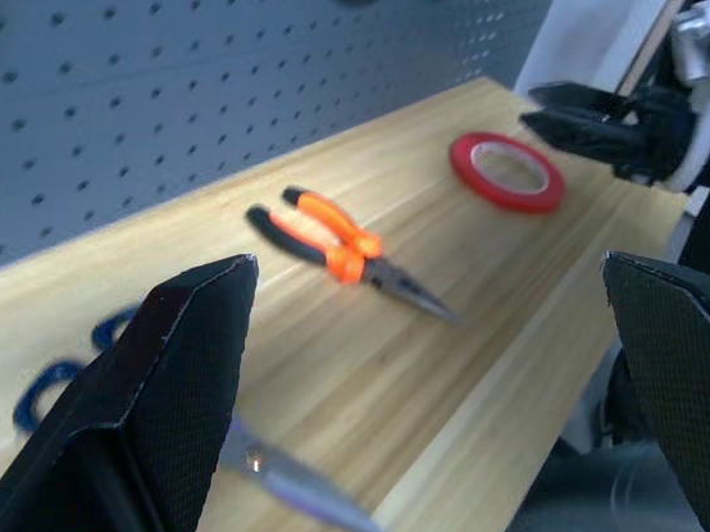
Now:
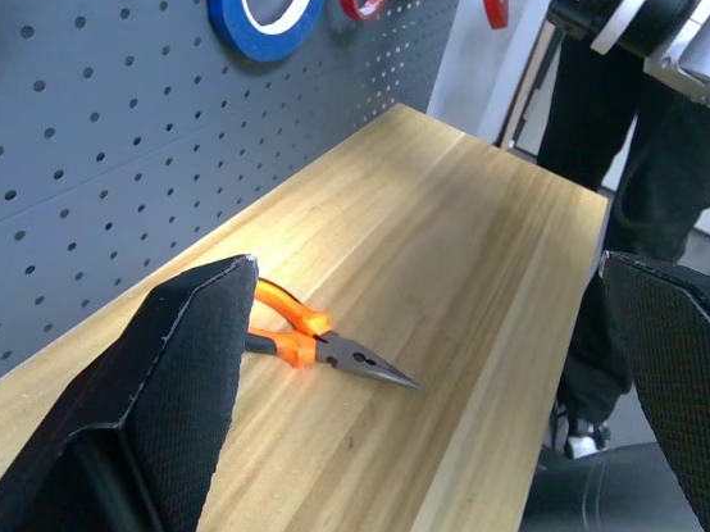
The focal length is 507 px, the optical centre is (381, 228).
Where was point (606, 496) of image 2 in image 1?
[640, 484]
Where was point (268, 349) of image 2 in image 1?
[318, 258]
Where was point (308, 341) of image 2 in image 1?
[357, 259]
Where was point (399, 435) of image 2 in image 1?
[431, 361]
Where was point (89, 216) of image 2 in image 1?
[177, 102]
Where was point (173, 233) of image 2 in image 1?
[249, 146]
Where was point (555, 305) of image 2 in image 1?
hidden
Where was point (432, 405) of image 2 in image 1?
[469, 343]
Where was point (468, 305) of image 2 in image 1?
[522, 264]
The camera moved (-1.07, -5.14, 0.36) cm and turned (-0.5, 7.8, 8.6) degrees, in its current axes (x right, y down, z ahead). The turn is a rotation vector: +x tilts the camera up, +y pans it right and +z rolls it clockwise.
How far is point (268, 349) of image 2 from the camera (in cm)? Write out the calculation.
Same point in image 1: (318, 258)
Lens distortion: small
Without the rotation = (318, 258) rotated by (0.5, -7.8, -8.6) degrees = (252, 269)
Parallax in y = 269 − 349 = -80 px
Pixels from centre = 269 − 228 = 41 px
Depth = (focal length × move down − pixels from centre × move ahead) / parallax = (507 × (-5.14) − 41 × 0.36) / (-80) = (-2605.98 − 14.76) / (-80) = -2620.74 / (-80) = 32.8 cm
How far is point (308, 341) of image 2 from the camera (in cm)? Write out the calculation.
Same point in image 1: (357, 259)
Lens distortion: small
Without the rotation = (357, 259) rotated by (0.5, -7.8, -8.6) degrees = (292, 264)
Parallax in y = 264 − 341 = -77 px
Pixels from centre = 264 − 228 = 36 px
Depth = (focal length × move down − pixels from centre × move ahead) / parallax = (507 × (-5.14) − 36 × 0.36) / (-77) = (-2605.98 − 12.96) / (-77) = -2618.94 / (-77) = 34.0 cm
